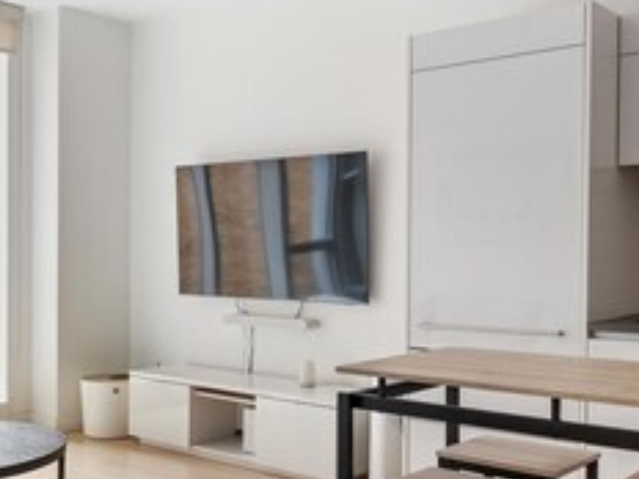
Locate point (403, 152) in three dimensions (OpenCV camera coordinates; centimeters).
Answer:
(41, -44, 451)

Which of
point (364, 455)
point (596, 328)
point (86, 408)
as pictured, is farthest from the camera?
point (86, 408)

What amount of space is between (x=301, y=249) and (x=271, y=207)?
0.31 m

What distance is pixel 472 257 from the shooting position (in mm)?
3666

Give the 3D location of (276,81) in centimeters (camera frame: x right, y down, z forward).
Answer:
(-25, -91, 505)

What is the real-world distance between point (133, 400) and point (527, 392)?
3.43 metres

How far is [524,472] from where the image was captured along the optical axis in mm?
2437

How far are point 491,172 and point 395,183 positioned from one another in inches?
39.5

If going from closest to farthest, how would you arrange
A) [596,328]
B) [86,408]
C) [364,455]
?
[596,328] < [364,455] < [86,408]

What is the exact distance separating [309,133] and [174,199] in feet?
3.57

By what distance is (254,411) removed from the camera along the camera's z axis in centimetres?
463

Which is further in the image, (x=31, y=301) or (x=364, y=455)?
(x=31, y=301)

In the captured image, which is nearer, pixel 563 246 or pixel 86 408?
pixel 563 246

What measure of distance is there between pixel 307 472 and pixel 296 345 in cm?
80

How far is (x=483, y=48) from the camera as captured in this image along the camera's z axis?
11.9 feet

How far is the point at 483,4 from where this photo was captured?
166 inches

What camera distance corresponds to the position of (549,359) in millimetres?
2610

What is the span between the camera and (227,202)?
5.09 meters

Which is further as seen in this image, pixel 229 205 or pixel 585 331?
pixel 229 205

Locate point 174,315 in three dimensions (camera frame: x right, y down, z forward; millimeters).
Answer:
(-910, 465, 5528)

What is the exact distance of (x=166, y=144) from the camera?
5579mm

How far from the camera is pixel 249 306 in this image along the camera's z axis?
16.9 feet

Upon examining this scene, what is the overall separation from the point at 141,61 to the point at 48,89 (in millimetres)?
671
